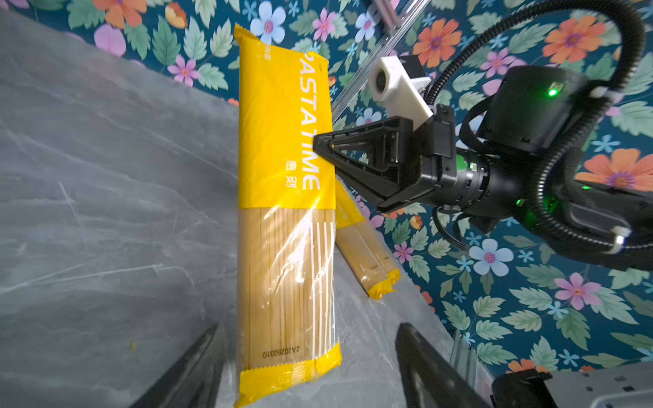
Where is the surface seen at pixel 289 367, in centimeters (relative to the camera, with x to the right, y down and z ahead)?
(-1.6, 10.5, 16.0)

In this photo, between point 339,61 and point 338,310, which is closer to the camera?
point 338,310

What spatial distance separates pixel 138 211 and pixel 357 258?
36.2 centimetres

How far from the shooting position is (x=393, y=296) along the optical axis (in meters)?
0.498

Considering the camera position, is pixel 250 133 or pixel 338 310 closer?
pixel 250 133

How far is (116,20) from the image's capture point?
387 mm

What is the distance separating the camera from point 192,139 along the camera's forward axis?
384 millimetres

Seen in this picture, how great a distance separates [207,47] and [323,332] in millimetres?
565

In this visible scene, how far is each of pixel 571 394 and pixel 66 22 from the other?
84.3cm

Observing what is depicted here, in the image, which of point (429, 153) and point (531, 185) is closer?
point (429, 153)

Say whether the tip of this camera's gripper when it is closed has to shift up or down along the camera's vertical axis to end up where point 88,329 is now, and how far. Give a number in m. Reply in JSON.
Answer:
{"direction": "down", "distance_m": 0.036}

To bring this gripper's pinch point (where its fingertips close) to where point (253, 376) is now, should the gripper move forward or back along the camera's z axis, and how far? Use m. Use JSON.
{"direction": "forward", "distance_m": 0.058}

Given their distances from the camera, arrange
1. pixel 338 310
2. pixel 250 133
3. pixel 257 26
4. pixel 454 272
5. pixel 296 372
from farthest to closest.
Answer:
pixel 454 272, pixel 257 26, pixel 338 310, pixel 250 133, pixel 296 372

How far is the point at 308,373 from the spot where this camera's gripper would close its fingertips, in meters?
0.093

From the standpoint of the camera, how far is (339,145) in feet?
0.692

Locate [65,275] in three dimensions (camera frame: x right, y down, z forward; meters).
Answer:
(-0.197, 0.052, 0.181)

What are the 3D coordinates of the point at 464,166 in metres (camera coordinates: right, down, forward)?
(0.126, -0.031, 0.190)

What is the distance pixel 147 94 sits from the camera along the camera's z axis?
1.252ft

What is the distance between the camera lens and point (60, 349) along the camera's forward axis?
156 mm

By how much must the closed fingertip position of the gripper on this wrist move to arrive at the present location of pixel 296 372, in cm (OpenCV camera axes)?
(-1.1, 5.9, 6.6)

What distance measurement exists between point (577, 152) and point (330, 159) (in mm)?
197

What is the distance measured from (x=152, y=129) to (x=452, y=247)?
28.14 inches

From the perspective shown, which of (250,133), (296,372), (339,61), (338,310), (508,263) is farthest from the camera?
(339,61)

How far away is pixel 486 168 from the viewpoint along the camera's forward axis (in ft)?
0.648

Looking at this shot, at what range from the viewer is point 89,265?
19.5 cm

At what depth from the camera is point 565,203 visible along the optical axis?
179 mm

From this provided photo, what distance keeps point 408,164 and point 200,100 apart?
0.466 m
